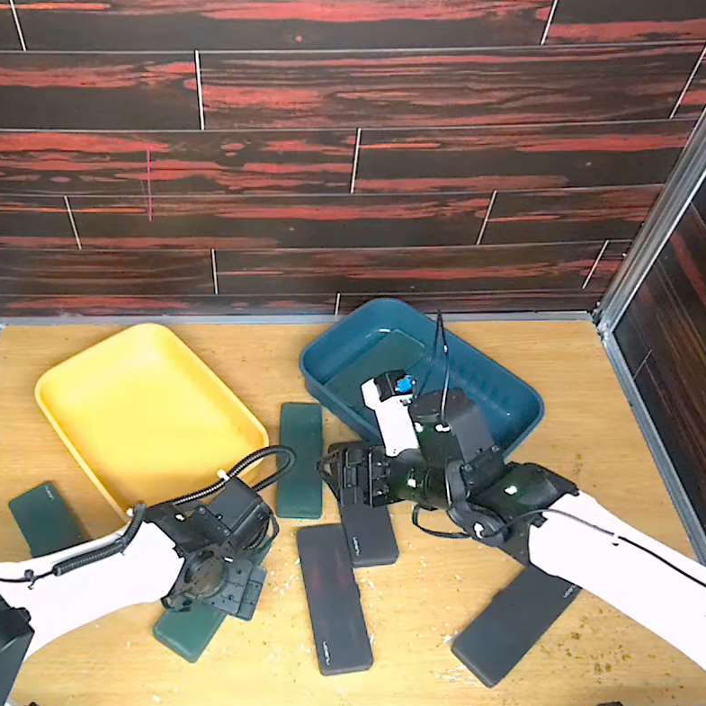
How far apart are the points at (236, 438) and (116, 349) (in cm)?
25.7
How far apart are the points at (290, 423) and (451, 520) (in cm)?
46.1
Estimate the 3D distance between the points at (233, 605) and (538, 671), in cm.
40.4
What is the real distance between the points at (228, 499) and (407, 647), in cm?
34.3
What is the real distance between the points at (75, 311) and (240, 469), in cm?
66.8
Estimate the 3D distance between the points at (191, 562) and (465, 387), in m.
0.668
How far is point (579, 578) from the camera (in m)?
0.542
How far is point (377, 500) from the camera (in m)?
0.719
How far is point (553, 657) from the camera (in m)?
0.849
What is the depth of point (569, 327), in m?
1.221
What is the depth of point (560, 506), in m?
0.566
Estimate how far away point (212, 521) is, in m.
0.698
